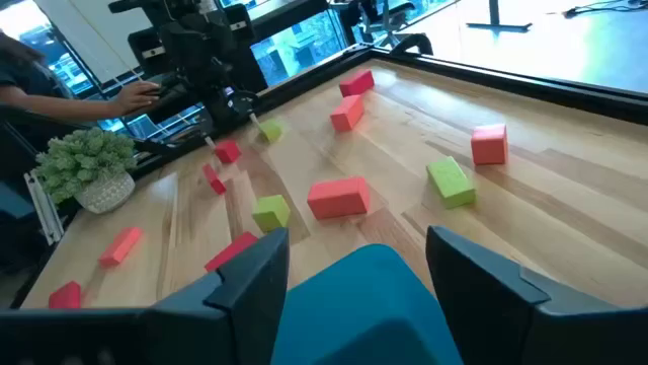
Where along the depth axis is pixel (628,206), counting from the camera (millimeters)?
Roughly 256 mm.
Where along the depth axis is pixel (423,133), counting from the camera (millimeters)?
Roughly 438 mm.
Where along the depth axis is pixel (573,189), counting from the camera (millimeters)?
Roughly 286 mm.
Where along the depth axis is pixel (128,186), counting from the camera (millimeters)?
Roughly 621 mm.
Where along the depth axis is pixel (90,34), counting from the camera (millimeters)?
Roughly 2240 mm.
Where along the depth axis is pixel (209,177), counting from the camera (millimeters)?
Roughly 531 mm.
